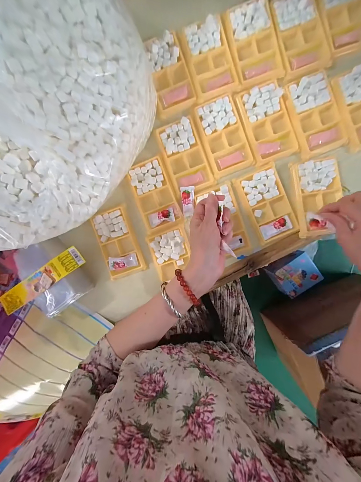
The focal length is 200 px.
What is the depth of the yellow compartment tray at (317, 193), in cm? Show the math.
Opposite edges: (312, 159), (324, 236)
Physical span ~ 13.7 cm
Apparent span = sqrt((324 - 312)**2 + (236 - 159)**2) = 78 px
Depth = focal length * physical span / apparent span = 200 * 13.7 / 78 = 35.1 cm
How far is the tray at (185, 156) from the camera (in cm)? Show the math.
Opposite edges: (170, 123), (196, 194)
Physical span ~ 14.1 cm
Apparent span = sqrt((196 - 170)**2 + (194 - 123)**2) = 76 px
Depth = focal length * physical span / apparent span = 200 * 14.1 / 76 = 37.1 cm
